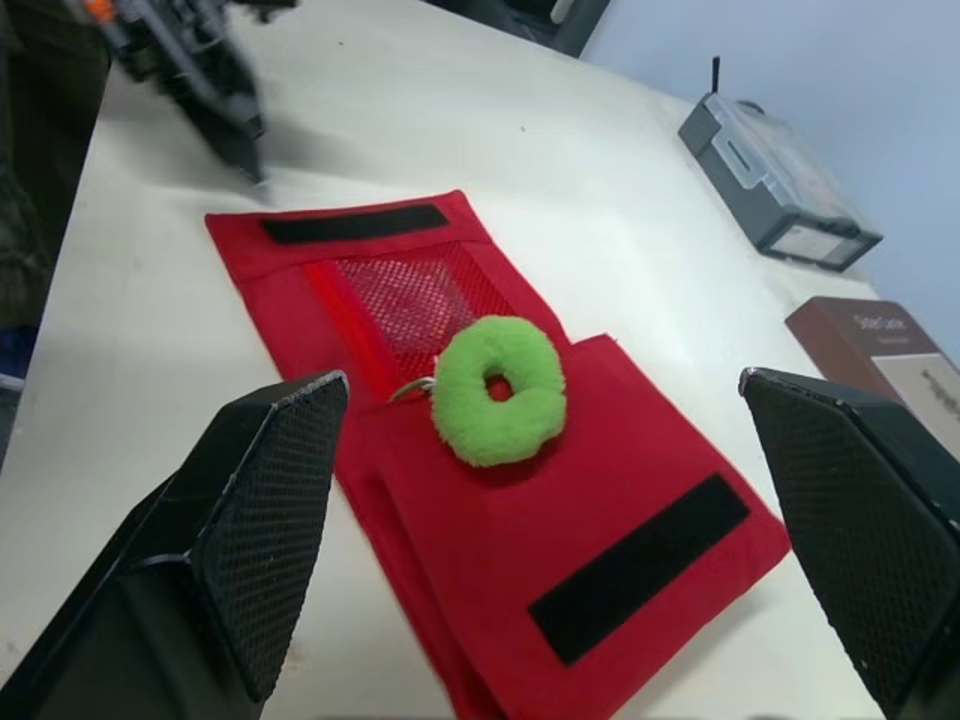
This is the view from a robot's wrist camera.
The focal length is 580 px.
Side to side, the width of the green fuzzy ball is about 55 mm.
